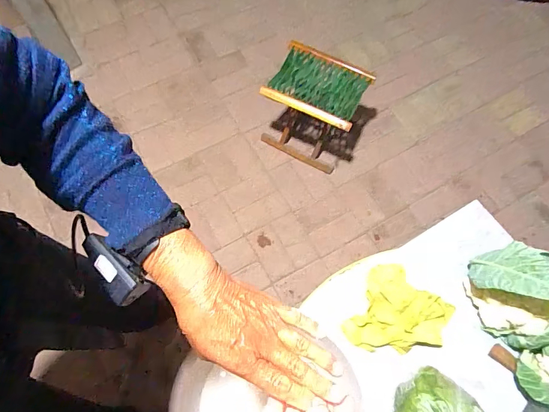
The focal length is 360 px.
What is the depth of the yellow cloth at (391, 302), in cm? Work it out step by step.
Opposite edges: (366, 276), (450, 318)
Real size: about 20.6 cm
Apparent size = sqrt((450 - 366)^2 + (318 - 276)^2) = 94 px
Depth = focal length * real size / apparent size = 360 * 20.6 / 94 = 78.9 cm
